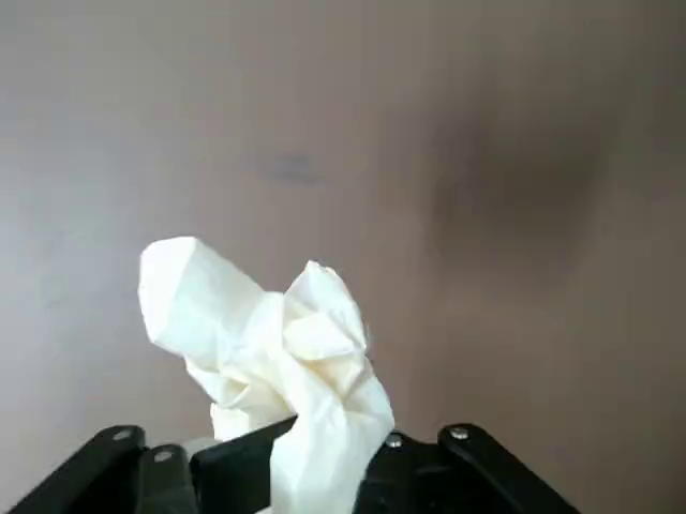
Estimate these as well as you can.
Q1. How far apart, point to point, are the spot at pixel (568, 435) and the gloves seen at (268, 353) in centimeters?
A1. Approximately 32.7 cm.

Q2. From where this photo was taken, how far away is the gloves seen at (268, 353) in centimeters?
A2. Approximately 12.3 cm.

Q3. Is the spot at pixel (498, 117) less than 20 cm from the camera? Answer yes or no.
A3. No.

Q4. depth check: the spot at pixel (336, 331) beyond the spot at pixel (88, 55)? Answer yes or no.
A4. No.

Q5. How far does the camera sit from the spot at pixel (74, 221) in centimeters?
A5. Approximately 28.0 cm.

